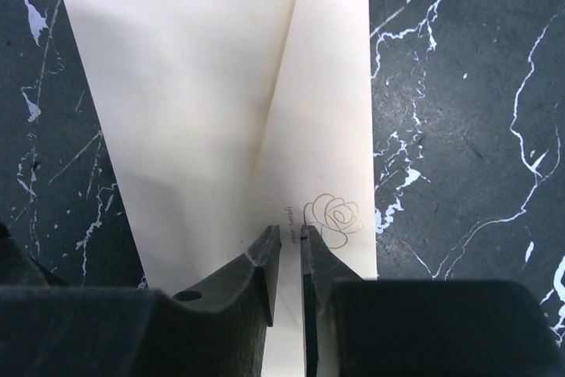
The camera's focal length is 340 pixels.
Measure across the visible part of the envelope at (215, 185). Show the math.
True size ~ 11.1 cm
Opposite edges: (120, 189), (373, 181)
Apparent size = sqrt((373 - 120)**2 + (189 - 181)**2) = 253 px
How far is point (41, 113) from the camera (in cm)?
14.0
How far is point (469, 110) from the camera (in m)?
0.135
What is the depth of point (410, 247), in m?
0.155
